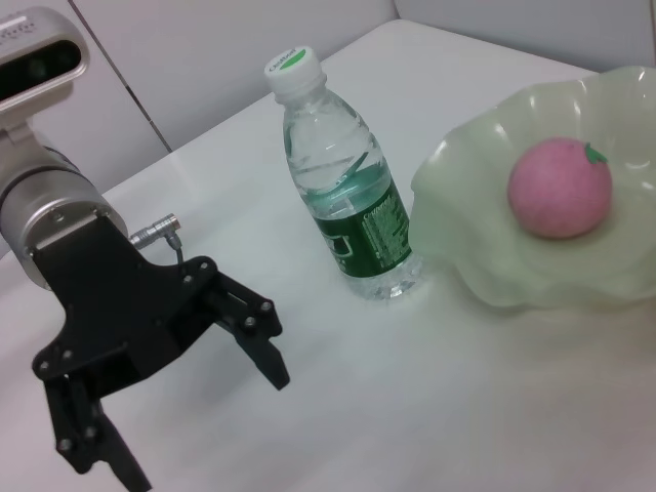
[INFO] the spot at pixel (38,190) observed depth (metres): 0.333
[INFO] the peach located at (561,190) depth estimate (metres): 0.380
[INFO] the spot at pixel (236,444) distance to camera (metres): 0.396
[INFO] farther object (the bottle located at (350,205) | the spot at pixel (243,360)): spot at pixel (243,360)
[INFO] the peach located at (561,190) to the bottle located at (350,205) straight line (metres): 0.129
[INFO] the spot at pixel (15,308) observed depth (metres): 0.641
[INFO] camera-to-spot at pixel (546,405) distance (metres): 0.333
